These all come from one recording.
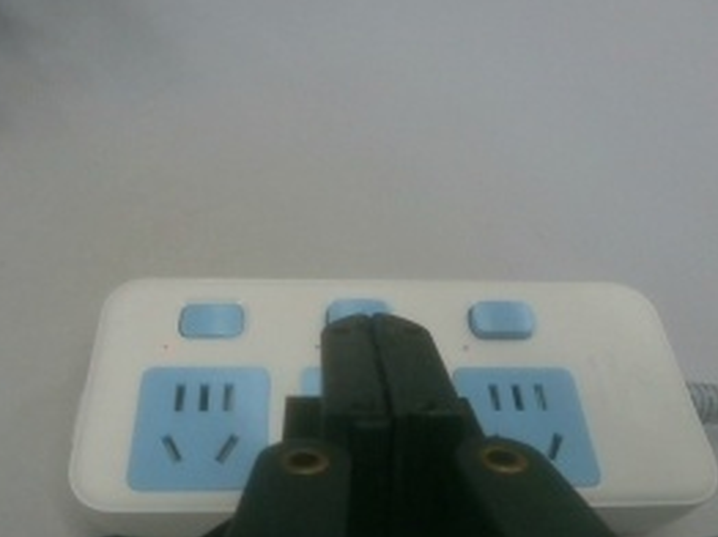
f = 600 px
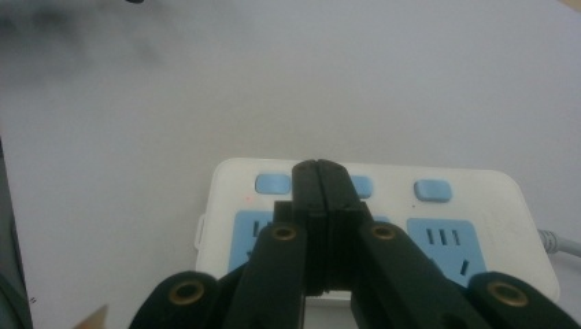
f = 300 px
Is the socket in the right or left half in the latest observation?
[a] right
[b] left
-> [a] right
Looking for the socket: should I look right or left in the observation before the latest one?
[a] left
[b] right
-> [a] left
